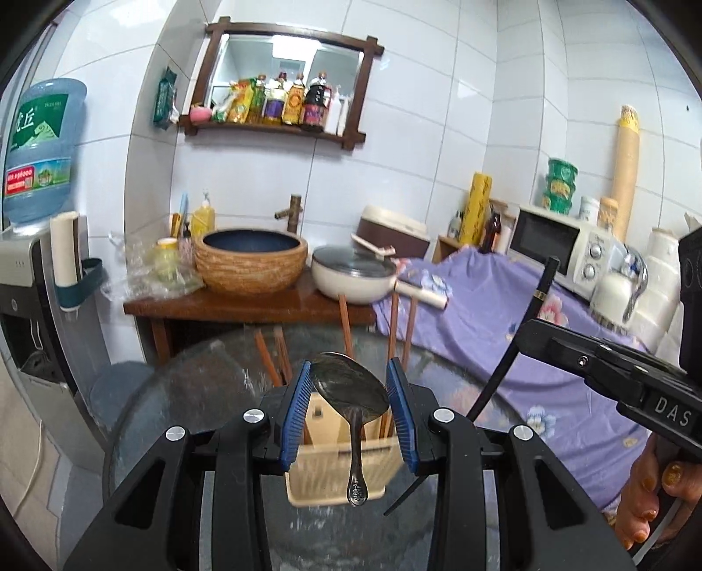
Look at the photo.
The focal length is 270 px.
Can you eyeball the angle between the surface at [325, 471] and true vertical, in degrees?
2°
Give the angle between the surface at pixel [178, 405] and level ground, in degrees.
0°
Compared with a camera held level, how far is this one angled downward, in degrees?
21°
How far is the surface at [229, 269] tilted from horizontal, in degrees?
83°
